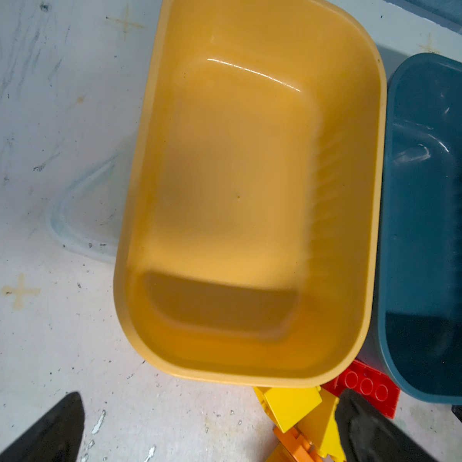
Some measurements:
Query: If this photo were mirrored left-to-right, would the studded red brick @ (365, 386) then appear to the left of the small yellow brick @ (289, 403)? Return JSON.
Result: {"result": "yes"}
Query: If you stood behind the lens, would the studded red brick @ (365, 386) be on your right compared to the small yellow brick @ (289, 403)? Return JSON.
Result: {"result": "yes"}
